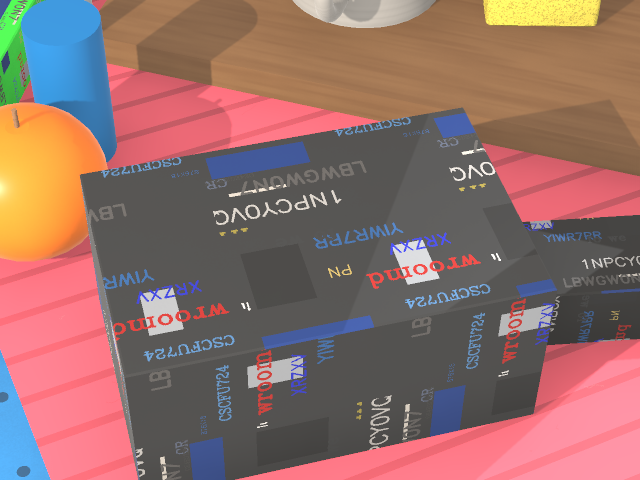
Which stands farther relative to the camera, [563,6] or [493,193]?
[563,6]

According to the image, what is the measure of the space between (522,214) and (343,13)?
0.161 m

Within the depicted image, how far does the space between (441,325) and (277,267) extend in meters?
0.071

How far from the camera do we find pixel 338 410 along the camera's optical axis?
59.0 centimetres

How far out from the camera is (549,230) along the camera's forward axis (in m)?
0.662

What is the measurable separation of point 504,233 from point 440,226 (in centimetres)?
2.7

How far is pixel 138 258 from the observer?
58.1 cm

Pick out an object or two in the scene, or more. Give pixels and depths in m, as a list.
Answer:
- cylinder [71,64]: 0.687 m

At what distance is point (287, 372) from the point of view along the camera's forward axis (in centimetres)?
56.3

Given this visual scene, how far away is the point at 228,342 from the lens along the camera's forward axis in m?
0.550

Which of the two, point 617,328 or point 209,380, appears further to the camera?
point 617,328

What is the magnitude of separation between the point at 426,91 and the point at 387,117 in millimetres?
25

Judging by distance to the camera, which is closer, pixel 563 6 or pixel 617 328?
pixel 617 328

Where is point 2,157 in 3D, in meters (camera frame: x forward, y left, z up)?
(0.646, 0.145, 0.038)

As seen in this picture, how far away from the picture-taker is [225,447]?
588mm

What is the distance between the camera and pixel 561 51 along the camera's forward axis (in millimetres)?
783

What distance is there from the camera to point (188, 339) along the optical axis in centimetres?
55.1

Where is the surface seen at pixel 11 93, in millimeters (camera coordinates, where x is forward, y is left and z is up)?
(762, 166, 79)
